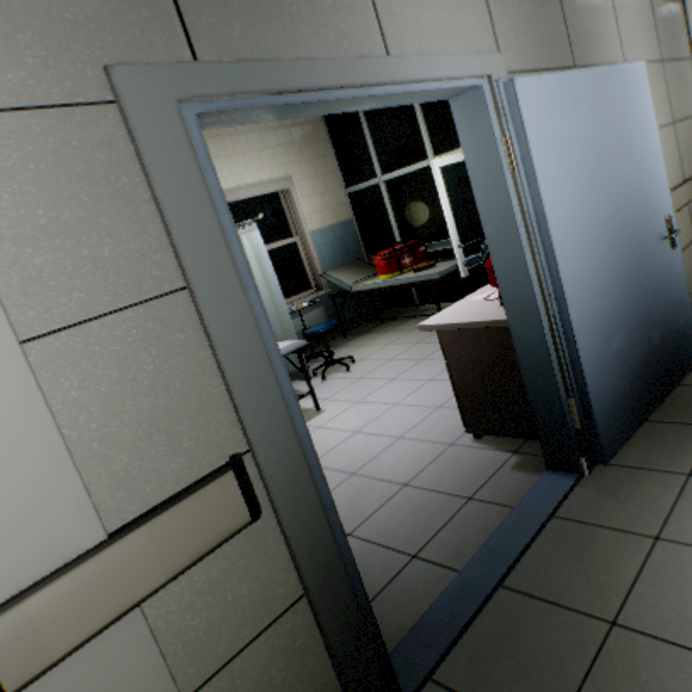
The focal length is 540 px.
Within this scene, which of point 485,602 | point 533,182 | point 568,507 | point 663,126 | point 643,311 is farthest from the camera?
point 663,126

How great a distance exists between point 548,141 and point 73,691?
105 inches

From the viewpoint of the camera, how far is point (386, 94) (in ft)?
6.52

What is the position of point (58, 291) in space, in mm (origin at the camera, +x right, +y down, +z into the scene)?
(-646, -130, 1304)

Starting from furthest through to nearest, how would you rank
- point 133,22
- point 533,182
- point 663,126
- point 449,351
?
point 663,126 → point 449,351 → point 533,182 → point 133,22

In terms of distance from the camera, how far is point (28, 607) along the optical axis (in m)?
1.22

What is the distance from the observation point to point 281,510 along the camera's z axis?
164 centimetres

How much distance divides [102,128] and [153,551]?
1031 mm

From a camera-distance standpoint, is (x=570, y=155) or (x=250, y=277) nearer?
(x=250, y=277)

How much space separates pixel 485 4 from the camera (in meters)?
2.42

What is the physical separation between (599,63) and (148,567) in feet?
11.8

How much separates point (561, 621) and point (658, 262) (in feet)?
7.39

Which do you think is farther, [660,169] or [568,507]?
[660,169]

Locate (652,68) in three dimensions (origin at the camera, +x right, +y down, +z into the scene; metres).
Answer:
(2.33, -2.11, 3.80)

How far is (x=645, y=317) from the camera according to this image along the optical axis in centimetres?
310

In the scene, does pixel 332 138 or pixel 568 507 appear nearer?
pixel 568 507

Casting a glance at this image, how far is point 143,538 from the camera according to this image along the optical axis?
137 cm

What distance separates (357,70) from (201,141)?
0.69 meters

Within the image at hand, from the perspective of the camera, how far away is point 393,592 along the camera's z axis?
2553 mm

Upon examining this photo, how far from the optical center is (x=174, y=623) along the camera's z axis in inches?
57.6

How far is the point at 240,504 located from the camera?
1.53 metres

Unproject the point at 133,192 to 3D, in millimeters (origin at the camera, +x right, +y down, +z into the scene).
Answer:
(-528, -391, 1409)

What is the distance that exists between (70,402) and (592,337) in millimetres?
2409
